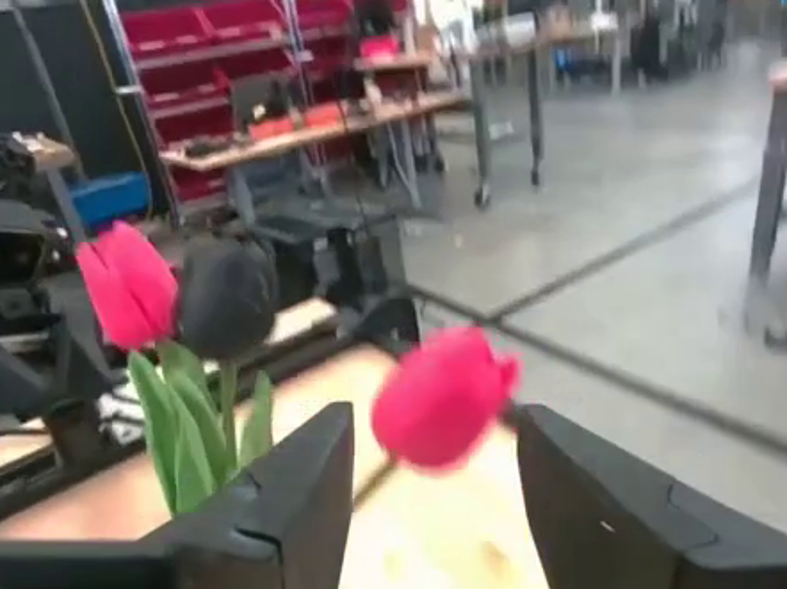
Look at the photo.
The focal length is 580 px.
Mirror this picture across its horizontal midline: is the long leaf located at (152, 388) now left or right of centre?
Left.

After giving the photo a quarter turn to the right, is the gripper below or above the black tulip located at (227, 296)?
Below.

